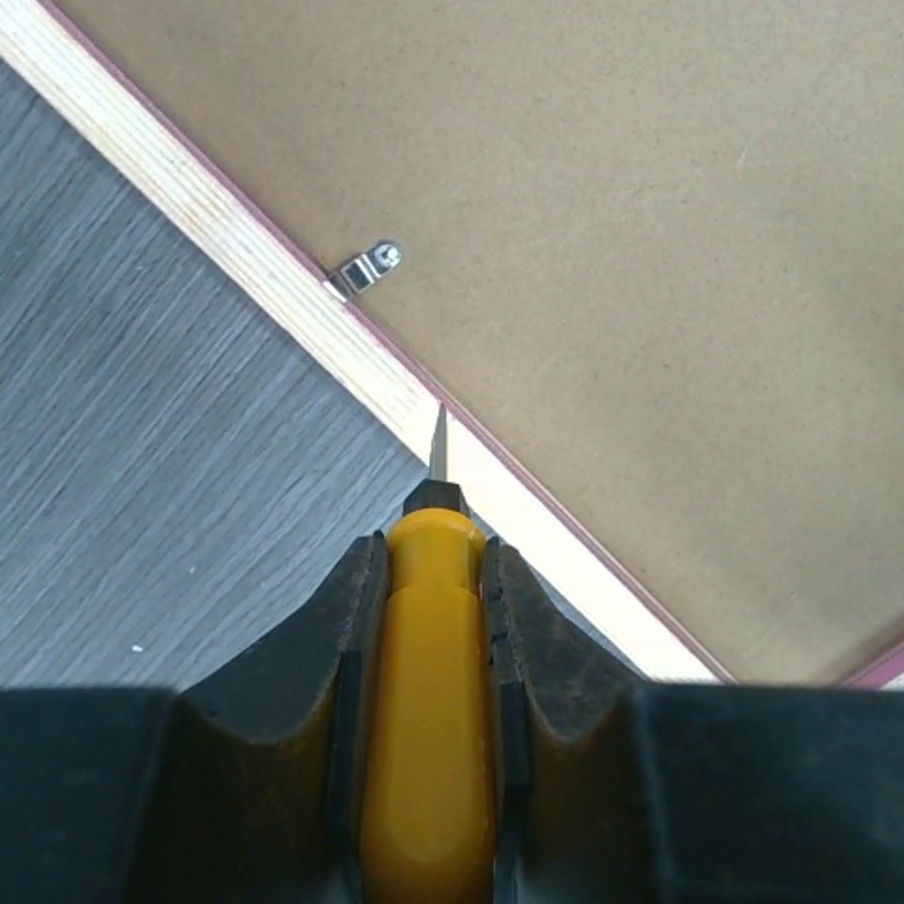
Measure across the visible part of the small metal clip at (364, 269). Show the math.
True span ≈ 2.0 cm
Edge pixels: (335, 291), (398, 245)
Span in the image = √((398 − 335)² + (291 − 245)²) = 78 px
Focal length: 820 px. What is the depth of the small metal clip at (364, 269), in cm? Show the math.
Depth = focal length × true span ÷ span in the image = 820 × 2.0 ÷ 78 = 21.0 cm
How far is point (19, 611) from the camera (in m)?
0.26
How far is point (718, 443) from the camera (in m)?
0.24
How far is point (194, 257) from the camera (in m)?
0.22
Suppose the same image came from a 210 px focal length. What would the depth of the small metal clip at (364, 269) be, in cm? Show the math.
Depth = focal length × true span ÷ span in the image = 210 × 2.0 ÷ 78 = 5.4 cm
